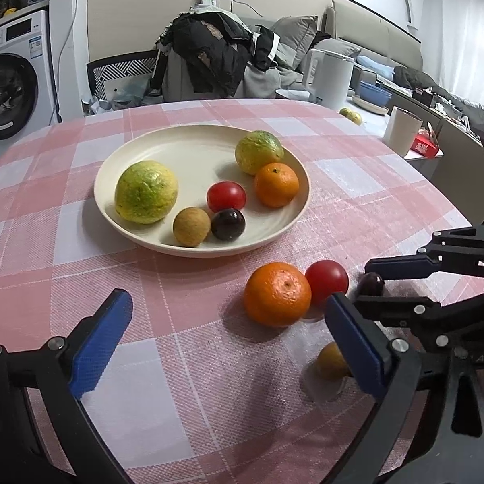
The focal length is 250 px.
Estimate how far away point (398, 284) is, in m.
0.169
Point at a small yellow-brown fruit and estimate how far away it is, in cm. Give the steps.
Position in the image: (192, 224)
Endpoints: (175, 218), (207, 234)
Apparent span = √((207 - 175)² + (234 - 218)²) = 36 px
Physical span ≈ 2.5 cm
Distance = focal length · physical span / apparent span = 250 · 2.5 / 36 = 17.4 cm
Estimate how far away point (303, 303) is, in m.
0.129
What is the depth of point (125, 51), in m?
1.320
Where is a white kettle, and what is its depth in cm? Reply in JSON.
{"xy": [329, 70], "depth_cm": 69.9}
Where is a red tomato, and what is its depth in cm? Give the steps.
Position in the image: (224, 195)
Endpoints: (206, 198), (245, 193)
Apparent span = √((245 - 206)² + (198 - 193)²) = 39 px
Physical span ≈ 3.2 cm
Distance = focal length · physical span / apparent span = 250 · 3.2 / 39 = 20.5 cm
